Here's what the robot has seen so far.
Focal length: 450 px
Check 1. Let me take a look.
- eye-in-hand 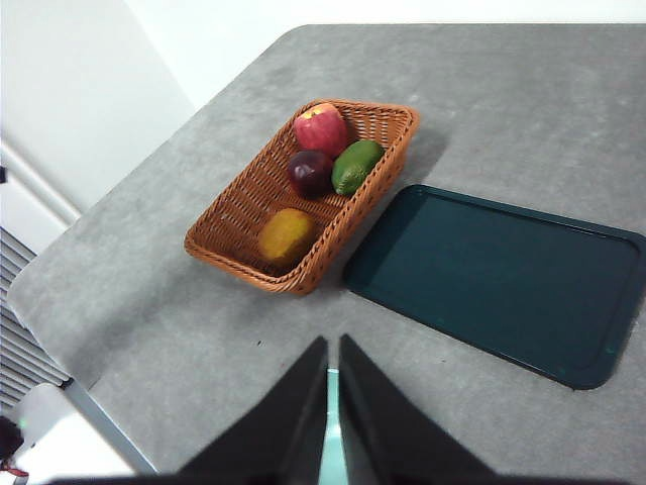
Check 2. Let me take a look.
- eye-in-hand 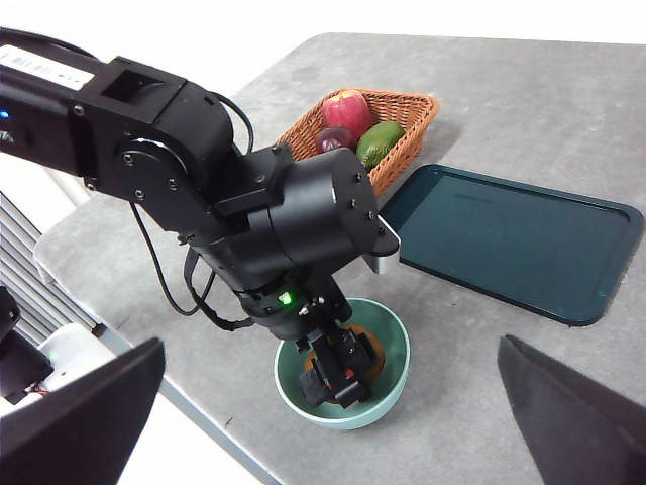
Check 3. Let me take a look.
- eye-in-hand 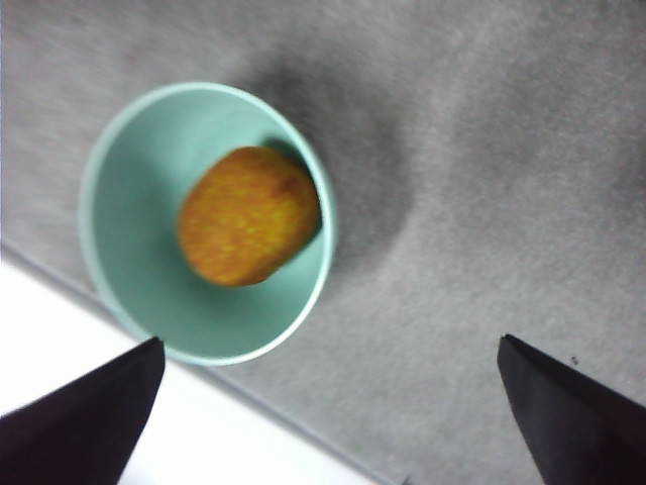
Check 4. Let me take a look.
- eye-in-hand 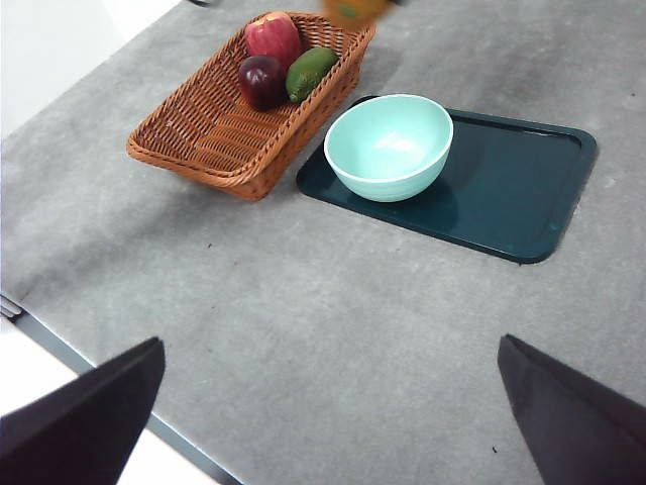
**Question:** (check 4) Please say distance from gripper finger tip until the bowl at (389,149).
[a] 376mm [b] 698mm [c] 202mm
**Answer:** [a] 376mm

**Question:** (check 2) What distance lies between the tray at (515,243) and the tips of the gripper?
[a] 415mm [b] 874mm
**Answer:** [a] 415mm

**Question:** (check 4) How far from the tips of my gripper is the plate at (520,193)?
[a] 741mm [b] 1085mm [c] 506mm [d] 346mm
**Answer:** [d] 346mm

